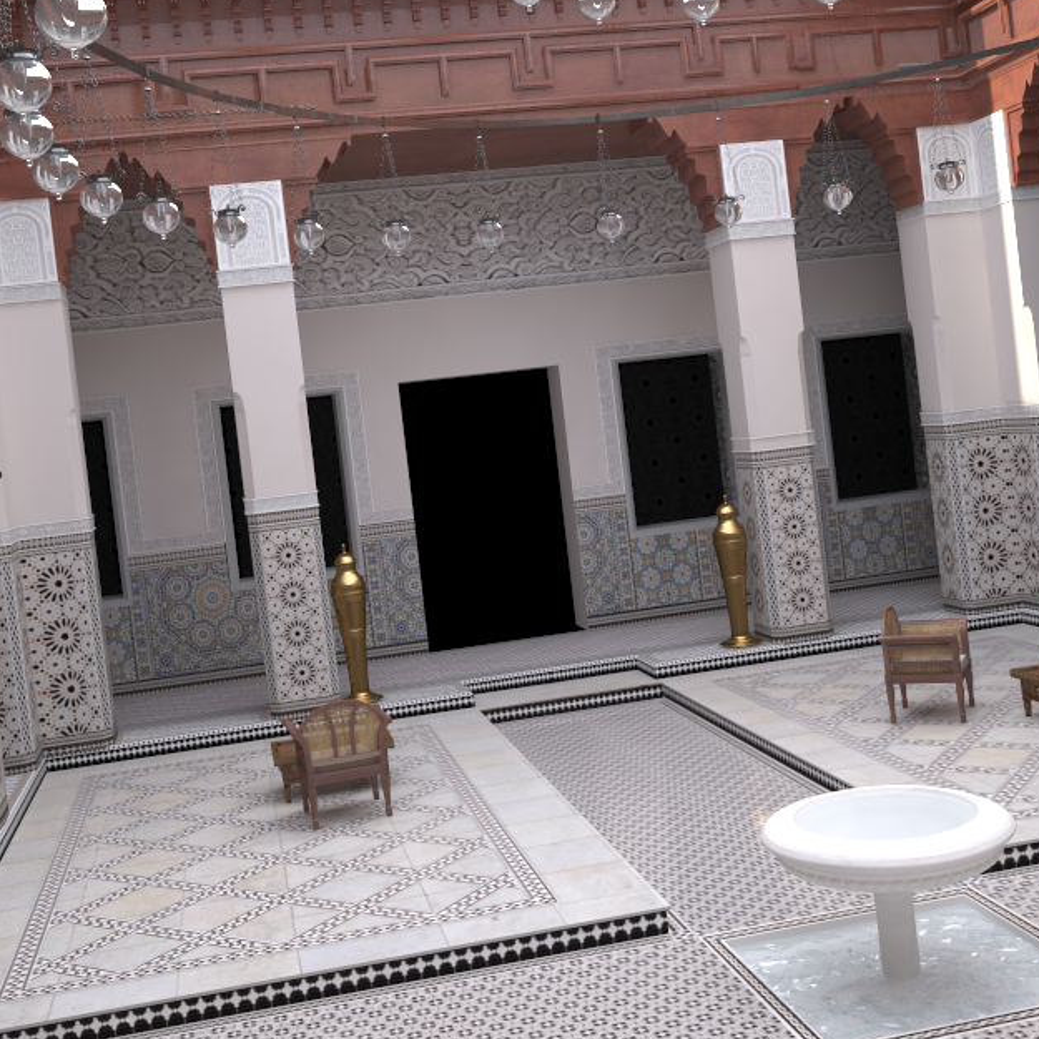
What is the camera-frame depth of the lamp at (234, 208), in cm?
344.0
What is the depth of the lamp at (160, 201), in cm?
314.2
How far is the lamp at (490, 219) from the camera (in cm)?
412.8
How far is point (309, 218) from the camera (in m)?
3.669
